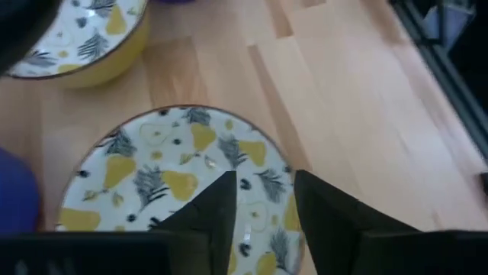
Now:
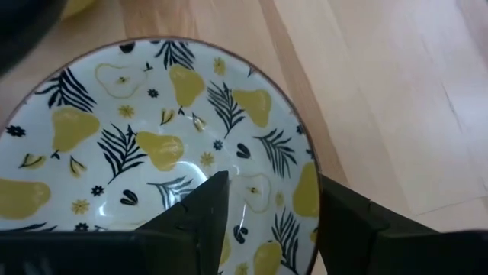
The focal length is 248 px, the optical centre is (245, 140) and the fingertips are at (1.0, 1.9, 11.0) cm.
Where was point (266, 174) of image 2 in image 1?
[263, 202]
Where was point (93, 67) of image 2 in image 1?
[138, 126]
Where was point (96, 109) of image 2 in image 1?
[135, 155]
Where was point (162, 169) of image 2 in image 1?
[180, 199]
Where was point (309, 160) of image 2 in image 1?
[292, 191]
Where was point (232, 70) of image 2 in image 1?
[238, 127]
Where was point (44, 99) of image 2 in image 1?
[103, 150]
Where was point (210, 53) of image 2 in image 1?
[222, 116]
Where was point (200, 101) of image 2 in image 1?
[211, 147]
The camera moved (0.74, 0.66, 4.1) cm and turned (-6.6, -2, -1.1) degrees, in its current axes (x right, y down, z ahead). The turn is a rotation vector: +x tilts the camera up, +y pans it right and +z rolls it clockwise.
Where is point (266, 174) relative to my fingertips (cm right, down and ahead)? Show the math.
In image 1: (263, 202)
Lens distortion: small
Without the rotation = (263, 202) rotated by (6.6, 2, 1.1) degrees = (270, 173)
Disparity in x = 270 − 266 = 4 px, too small to triangulate
Depth ≈ 11.3 cm
Right of the camera = (x − centre x) × depth ÷ focal length = (266 − 245) × 11.3 ÷ 248 = 1.0 cm
Down from the camera = (y − centre y) × depth ÷ focal length = (174 − 140) × 11.3 ÷ 248 = 1.5 cm
From the fingertips = (right, down, depth) − fingertips = (1.0, 1.5, 11.3) − (1.0, 1.9, 11.0) = (0.0, -0.4, 0.3) cm
Would closing now pinch that exact spot? yes
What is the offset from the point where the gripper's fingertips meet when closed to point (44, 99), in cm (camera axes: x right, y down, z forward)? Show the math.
In image 1: (103, 150)
Lens distortion: small
Without the rotation = (103, 150) rotated by (6.6, 2, 1.1) degrees = (114, 119)
Disparity in x = 114 − 44 = 70 px
Pixels from centre = 114 − 245 = -131 px
Depth = (focal length × move right − pixels from centre × move ahead) ÷ disparity = (248 × 0.74 − (-131) × 4.1) ÷ 70 = (183.52 − (-537.1)) ÷ 70 = 720.62 ÷ 70 = 10.3 cm
Right of the camera ≈ -8.5 cm
Down from the camera ≈ -1.7 cm
From the fingertips = (right, down, depth) − fingertips = (-8.5, -1.7, 10.3) − (1.0, 1.9, 11.0) = (-9.5, -3.6, -0.7) cm
Would closing now pinch that exact spot? no
